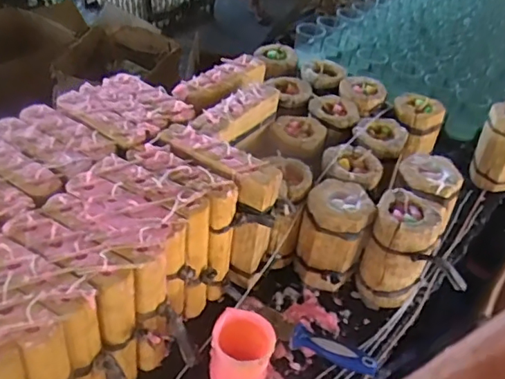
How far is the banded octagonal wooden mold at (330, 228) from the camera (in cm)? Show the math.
Opposite edges: (349, 181), (318, 289)
Actual size ≈ 17.4 cm
Size in pixels = √((349 - 318)² + (289 - 181)²) = 112 px
Focal length ≈ 540 px
Distance from the camera = focal length × actual size / size in pixels = 540 × 17.4 / 112 = 83.9 cm
